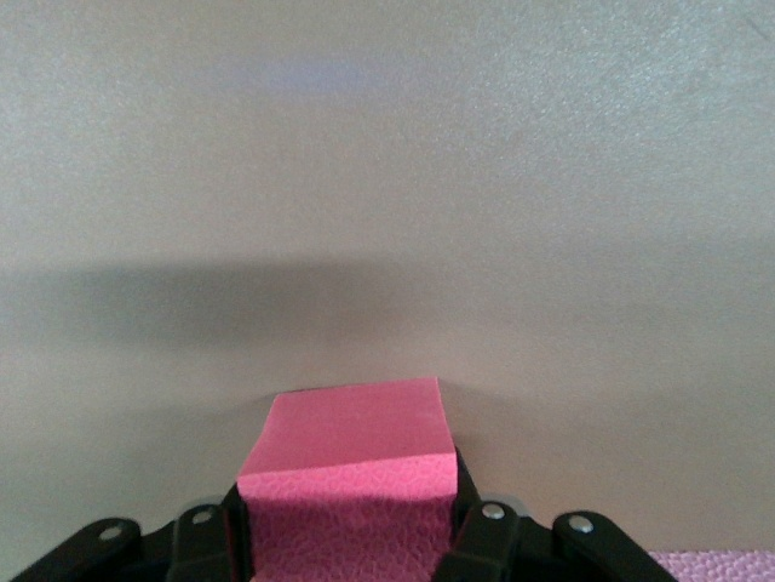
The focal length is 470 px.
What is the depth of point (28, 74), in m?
0.159
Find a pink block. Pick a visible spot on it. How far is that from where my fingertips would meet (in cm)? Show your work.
Where the fingertips would meet: pixel (359, 463), depth ≈ 16.4 cm
Pink block: pixel (348, 475), depth ≈ 12.1 cm
Ahead = object depth − fingertip depth = 12.1 − 16.4 = -4.3 cm
Right of the fingertips ≈ 0.0 cm
Down from the fingertips ≈ -1.3 cm
Total distance = √(ahead² + right² + down²) = √((-4.3)² + 0.0² + (-1.3)²) = 4.5 cm
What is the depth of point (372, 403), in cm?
15.8
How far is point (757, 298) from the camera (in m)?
0.160
